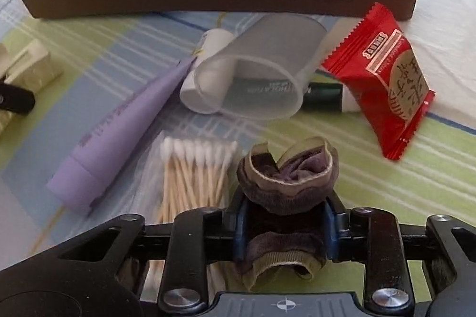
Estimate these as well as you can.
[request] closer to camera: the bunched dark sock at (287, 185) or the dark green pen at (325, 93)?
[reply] bunched dark sock
